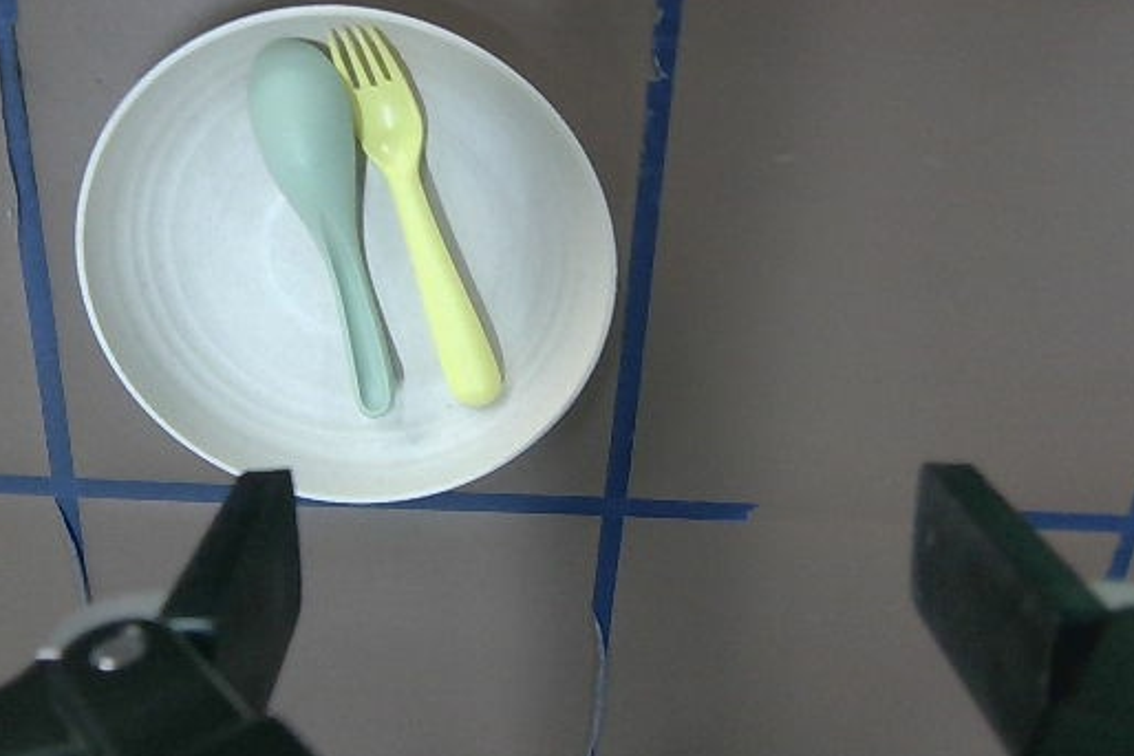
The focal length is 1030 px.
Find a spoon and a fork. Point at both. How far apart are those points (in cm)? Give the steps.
Spoon: pixel (298, 100), depth ≈ 36.2 cm
Fork: pixel (387, 109), depth ≈ 37.4 cm
Difference in the image plane ≈ 2.9 cm
Depth difference = 37.4 - 36.2 = 1.2 cm
Straight-line distance = √(difference in the image plane² + depth difference²) = √(2.9² + 1.2²) = 3.1 cm
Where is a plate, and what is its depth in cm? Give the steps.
Location: (206, 285)
Edge pixels: (89, 165), (603, 340)
Span in the image = √((603 - 89)² + (340 - 165)²) = 543 px
Real span ≈ 19.8 cm
Distance from the camera = focal length · real span / span in the image = 1030 · 19.8 / 543 = 37.6 cm
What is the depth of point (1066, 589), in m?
0.11
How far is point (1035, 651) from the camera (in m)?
0.11
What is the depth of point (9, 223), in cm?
40.1
